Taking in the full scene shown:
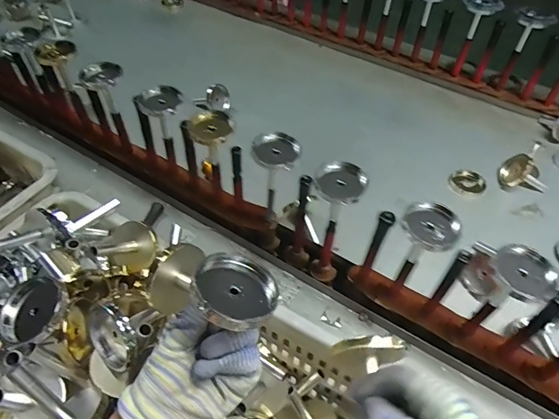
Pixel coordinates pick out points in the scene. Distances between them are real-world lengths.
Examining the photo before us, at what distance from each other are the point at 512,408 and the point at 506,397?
1.3 centimetres

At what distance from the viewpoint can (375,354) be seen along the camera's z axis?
1.185ft

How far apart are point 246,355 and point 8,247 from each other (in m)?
0.37

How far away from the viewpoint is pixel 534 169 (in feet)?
2.49

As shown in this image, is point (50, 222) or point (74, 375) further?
point (50, 222)

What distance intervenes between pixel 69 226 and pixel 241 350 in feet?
1.01

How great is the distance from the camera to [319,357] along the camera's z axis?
476 millimetres

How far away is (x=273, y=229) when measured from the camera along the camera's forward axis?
65.7 cm

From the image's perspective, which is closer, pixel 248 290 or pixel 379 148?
pixel 248 290

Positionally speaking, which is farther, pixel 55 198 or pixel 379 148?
pixel 379 148

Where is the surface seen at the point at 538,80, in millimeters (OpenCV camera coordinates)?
(558, -277, 871)

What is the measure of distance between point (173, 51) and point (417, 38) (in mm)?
850

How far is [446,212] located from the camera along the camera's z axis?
1.486 ft

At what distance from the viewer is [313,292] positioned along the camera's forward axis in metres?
0.61

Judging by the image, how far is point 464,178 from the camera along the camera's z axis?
0.76 m

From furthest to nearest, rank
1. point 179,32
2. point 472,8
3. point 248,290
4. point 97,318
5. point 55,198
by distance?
point 179,32
point 472,8
point 55,198
point 97,318
point 248,290

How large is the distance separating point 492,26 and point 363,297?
668mm

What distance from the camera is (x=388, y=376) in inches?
12.74

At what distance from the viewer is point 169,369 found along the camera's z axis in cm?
31.2

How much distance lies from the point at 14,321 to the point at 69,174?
0.54 meters

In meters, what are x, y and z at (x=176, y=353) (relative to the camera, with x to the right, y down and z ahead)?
(-0.078, 0.110, 0.311)

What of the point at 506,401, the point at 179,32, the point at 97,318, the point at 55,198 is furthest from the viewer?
the point at 179,32

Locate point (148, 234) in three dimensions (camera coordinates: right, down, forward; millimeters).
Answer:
(-171, 33, 529)
